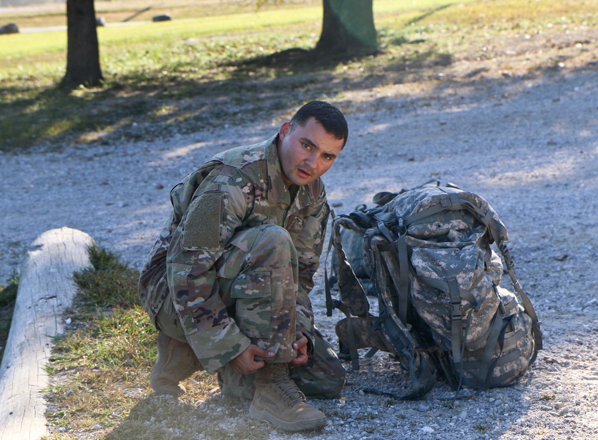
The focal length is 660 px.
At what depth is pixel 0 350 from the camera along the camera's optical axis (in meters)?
3.95

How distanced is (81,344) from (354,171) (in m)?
3.97

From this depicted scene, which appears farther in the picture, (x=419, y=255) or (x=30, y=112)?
(x=30, y=112)

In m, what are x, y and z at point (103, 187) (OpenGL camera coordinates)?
(-2.13, 0.36, -7.18)

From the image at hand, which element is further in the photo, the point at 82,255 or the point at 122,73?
the point at 122,73

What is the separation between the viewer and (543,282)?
167 inches

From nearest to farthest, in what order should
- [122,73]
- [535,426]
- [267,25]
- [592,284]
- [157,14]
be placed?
[535,426] < [592,284] < [122,73] < [267,25] < [157,14]

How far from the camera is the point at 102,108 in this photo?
1055 centimetres

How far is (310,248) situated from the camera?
3.18m

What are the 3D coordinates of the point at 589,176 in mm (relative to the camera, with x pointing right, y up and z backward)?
(2664, 403, -6027)

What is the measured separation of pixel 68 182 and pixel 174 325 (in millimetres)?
5069

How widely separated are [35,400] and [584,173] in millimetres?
5113

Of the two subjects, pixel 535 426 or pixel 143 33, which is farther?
pixel 143 33

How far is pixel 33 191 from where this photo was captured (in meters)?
7.21

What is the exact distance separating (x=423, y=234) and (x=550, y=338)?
1080 mm

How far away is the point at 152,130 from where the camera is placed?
9352 millimetres

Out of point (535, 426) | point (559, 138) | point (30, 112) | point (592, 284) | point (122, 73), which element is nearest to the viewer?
point (535, 426)

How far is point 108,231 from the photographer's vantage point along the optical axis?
575 cm

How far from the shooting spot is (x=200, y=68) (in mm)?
14445

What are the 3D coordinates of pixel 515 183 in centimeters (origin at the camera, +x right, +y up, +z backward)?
(200, 33, -607)

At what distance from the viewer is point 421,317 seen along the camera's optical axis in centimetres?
303

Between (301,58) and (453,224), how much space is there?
468 inches

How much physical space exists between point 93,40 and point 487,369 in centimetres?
1127
